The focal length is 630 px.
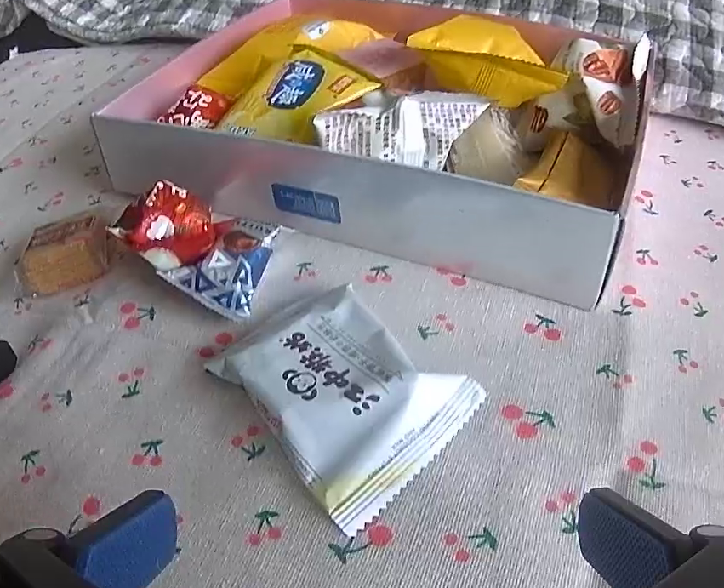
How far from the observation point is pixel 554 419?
0.643 feet

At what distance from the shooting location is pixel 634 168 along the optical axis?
22.6 cm

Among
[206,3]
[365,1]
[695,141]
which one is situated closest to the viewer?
[695,141]

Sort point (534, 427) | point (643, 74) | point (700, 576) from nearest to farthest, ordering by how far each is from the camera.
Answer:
point (700, 576), point (534, 427), point (643, 74)

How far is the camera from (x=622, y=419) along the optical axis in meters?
0.193

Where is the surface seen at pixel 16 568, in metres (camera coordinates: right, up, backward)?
(-0.047, -0.036, -0.071)

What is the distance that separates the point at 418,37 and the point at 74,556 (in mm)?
261

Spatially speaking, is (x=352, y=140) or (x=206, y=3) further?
(x=206, y=3)

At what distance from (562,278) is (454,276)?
0.044 metres

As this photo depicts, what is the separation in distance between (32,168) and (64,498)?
0.264 metres

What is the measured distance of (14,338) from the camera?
247mm

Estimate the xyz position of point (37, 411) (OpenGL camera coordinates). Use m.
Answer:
(-0.118, -0.041, -0.206)

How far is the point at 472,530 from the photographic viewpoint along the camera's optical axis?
0.552 ft

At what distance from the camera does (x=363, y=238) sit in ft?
0.861

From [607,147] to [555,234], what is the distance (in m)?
0.098

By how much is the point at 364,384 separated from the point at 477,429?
0.040 m

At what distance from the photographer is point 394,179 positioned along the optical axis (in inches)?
9.30

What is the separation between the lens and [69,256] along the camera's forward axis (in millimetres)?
257

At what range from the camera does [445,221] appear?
9.39 inches

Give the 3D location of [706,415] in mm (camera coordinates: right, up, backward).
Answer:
(119, -40, -193)

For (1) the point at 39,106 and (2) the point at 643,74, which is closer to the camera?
(2) the point at 643,74

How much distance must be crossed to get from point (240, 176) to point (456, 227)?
0.098 metres

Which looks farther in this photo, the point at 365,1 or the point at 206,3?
the point at 206,3
